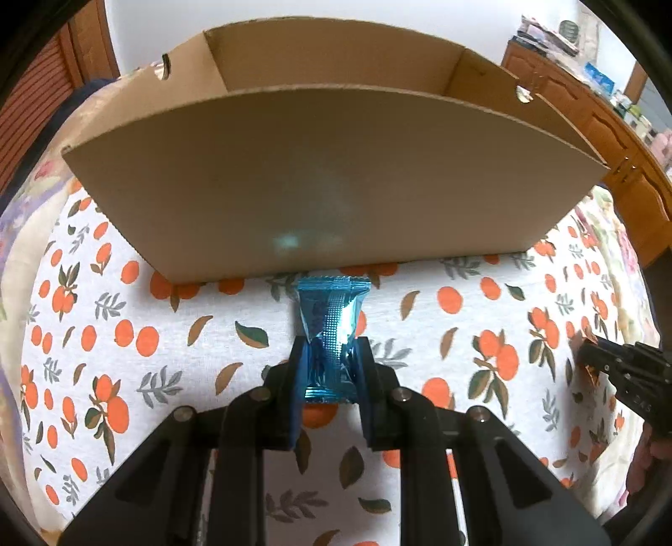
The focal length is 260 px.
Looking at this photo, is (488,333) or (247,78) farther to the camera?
(247,78)

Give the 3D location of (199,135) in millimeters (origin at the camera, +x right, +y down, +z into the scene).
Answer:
(-41, -44, 63)

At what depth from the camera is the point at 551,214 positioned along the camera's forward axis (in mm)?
138

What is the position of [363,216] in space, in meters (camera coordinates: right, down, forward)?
(0.014, -0.029, 0.119)

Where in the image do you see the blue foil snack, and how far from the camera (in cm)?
(332, 319), 11.9 cm

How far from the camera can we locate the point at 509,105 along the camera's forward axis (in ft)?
0.55

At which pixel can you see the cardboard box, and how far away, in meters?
(328,185), 0.096 meters

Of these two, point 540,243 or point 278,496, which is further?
point 540,243

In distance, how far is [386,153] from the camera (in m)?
0.08

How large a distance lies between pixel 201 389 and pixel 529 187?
0.734ft

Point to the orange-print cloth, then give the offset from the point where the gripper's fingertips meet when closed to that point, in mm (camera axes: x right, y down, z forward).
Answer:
(126, 336), offset (-147, 6, 6)

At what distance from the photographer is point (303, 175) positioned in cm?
8.9

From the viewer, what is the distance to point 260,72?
0.697ft

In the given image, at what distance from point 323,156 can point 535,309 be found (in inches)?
8.40

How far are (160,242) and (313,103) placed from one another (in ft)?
0.33

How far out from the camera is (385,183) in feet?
0.32

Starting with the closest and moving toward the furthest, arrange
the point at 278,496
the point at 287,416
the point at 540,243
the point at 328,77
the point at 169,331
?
the point at 287,416 < the point at 278,496 < the point at 169,331 < the point at 540,243 < the point at 328,77

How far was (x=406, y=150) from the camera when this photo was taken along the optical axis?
0.08 meters

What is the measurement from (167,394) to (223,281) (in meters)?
0.09

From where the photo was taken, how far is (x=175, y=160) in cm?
6.9
